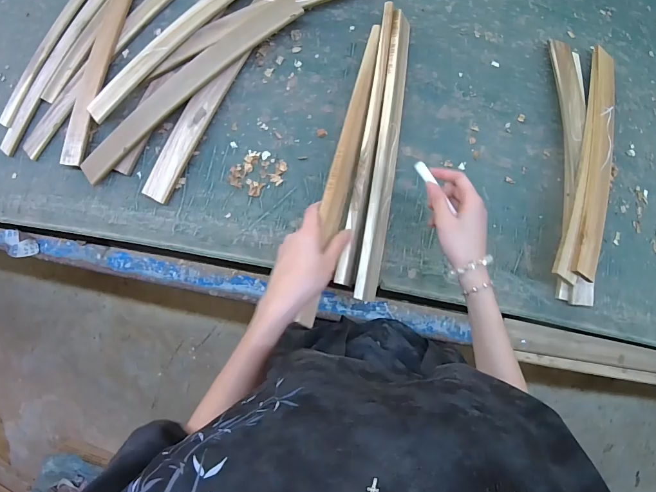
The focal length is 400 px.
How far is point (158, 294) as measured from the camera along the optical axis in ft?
4.309

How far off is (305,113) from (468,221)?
293 mm

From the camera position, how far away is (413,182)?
54.5 cm

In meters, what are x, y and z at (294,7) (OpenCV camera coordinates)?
(-0.040, -0.362, 0.517)

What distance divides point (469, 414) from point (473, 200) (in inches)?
9.60

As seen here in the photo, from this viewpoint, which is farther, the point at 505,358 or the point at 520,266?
the point at 520,266

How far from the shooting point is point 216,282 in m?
0.566

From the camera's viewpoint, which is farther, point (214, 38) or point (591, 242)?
point (214, 38)

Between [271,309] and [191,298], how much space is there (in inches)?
41.27

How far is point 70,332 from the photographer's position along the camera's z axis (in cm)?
134.1

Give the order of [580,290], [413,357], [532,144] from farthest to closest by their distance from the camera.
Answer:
[532,144] → [580,290] → [413,357]

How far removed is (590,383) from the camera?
1346mm

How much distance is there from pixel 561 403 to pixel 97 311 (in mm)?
1868

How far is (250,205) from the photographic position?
0.543 meters

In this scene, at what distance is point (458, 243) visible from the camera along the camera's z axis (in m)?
0.376

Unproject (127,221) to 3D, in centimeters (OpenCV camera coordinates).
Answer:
(-29.1, -4.3, 52.9)

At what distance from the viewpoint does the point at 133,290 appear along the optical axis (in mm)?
1325

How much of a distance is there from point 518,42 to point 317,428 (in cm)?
64.7

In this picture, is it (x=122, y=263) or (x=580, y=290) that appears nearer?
(x=580, y=290)

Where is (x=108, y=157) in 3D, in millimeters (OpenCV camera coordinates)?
(-332, -146, 534)

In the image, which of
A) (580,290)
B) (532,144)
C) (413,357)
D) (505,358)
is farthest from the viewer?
(532,144)

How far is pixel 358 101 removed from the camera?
47.5 cm

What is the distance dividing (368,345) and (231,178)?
0.998ft
